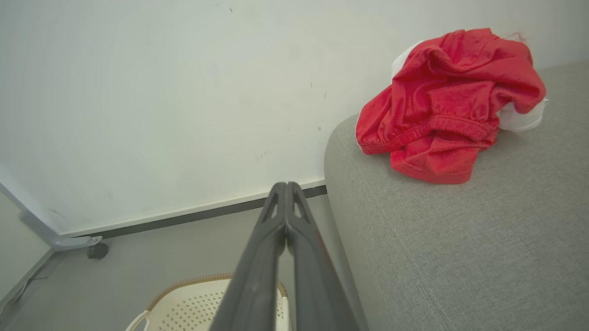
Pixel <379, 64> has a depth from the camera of 55.2 cm.
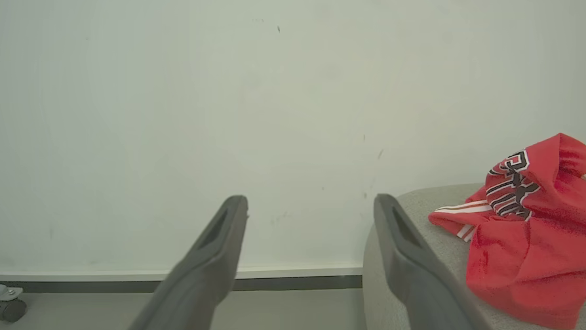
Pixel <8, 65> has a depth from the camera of 64.8 cm.
